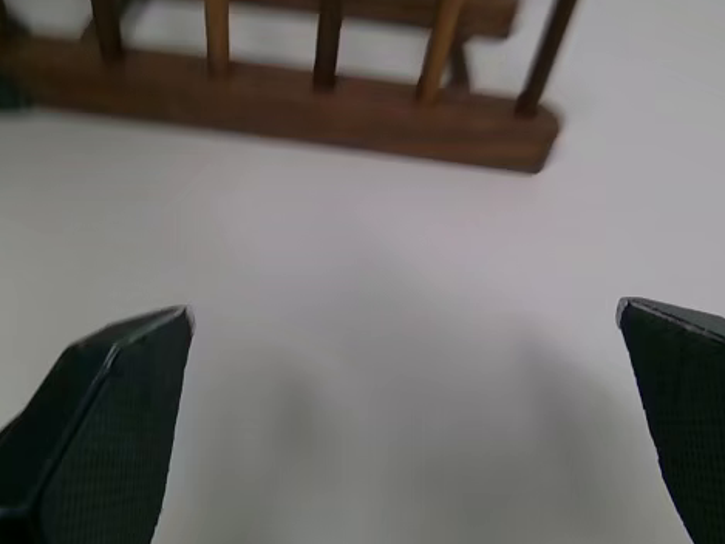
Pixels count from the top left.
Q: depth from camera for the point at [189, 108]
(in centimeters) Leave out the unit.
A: 21.3
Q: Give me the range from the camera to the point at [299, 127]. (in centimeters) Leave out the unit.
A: 21.5
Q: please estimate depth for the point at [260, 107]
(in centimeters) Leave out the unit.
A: 21.1
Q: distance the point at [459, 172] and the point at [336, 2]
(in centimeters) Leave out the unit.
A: 7.1
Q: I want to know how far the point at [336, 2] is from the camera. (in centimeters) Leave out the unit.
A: 19.4
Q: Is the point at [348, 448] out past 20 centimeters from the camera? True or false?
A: false
